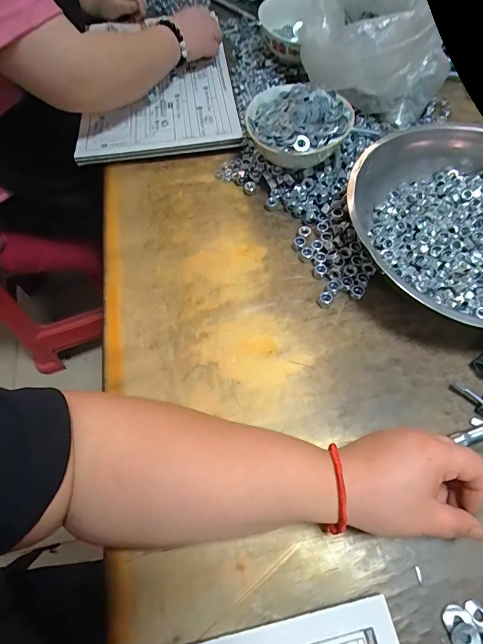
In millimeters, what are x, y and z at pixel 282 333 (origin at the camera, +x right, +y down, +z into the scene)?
(44, 13, 401)

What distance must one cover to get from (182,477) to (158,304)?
210 mm

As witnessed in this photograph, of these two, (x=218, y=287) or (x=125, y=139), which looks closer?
(x=218, y=287)

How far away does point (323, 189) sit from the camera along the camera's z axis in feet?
1.549

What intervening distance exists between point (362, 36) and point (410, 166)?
0.584 ft

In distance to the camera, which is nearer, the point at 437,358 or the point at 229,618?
the point at 229,618

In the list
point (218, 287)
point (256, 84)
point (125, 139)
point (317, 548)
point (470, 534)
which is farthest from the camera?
point (256, 84)

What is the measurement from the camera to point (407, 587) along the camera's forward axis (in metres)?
0.291

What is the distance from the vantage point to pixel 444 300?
0.370 metres

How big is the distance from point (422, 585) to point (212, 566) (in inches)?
6.59

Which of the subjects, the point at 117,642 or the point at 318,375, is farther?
the point at 318,375

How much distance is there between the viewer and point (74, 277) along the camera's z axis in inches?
43.87

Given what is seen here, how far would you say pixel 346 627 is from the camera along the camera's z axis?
10.80 inches

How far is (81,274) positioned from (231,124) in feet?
2.411

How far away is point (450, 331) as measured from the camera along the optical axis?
39.3cm

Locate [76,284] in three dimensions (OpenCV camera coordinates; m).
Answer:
(-0.506, -0.115, 1.136)

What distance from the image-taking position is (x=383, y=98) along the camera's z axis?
52.9 cm

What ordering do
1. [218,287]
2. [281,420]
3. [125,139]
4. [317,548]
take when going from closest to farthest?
[317,548], [281,420], [218,287], [125,139]

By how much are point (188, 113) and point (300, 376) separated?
0.449 metres

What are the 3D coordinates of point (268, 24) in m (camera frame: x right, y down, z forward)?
(0.045, -0.505, 0.628)

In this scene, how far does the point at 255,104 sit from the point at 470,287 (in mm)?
346

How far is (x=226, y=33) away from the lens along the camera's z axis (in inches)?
27.30

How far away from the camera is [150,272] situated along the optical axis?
1.457 ft
